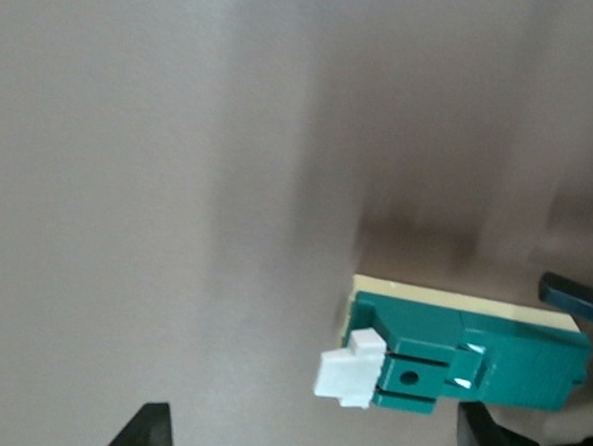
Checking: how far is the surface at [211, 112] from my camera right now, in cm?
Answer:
23.2 cm.
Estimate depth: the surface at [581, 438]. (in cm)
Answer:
29.1 cm.
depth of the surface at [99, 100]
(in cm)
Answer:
23.5 cm.
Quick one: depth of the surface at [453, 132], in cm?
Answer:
22.6 cm.
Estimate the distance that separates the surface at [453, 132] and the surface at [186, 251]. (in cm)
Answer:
14.1 cm.
